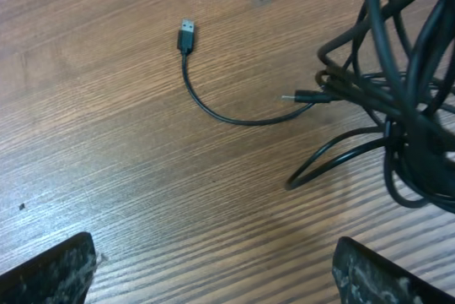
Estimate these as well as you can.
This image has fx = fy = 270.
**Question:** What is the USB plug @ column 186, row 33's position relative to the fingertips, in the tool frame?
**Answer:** 1.1 inches to the left, then 2.4 inches up, then 8.0 inches forward

